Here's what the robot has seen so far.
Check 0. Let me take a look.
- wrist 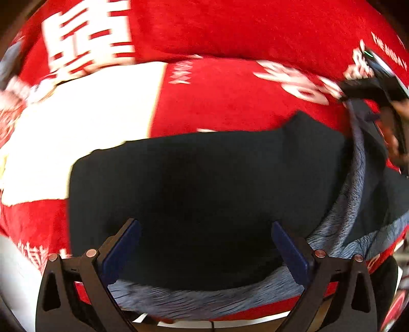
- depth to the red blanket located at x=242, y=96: 224 millimeters.
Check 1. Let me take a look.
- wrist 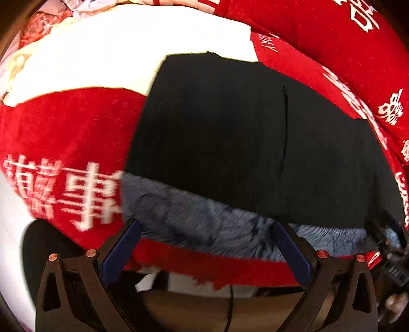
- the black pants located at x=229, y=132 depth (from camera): 120 millimeters.
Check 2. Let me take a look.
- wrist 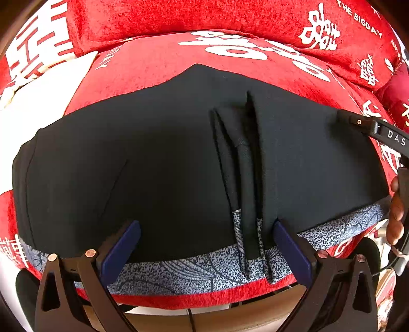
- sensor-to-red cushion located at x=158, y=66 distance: 186 millimeters.
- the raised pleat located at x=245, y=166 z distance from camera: 109 millimeters.
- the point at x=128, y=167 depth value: 115 millimeters.
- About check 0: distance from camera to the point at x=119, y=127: 200 millimeters.
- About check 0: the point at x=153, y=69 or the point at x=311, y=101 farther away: The point at x=153, y=69.
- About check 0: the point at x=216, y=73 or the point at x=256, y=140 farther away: The point at x=216, y=73.
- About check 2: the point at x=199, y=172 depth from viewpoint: 118 millimeters.
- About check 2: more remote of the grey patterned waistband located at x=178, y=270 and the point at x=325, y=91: The point at x=325, y=91.
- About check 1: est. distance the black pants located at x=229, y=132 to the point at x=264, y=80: 83 millimeters.
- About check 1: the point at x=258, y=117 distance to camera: 126 millimeters.
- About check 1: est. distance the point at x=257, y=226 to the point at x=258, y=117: 91 millimeters.
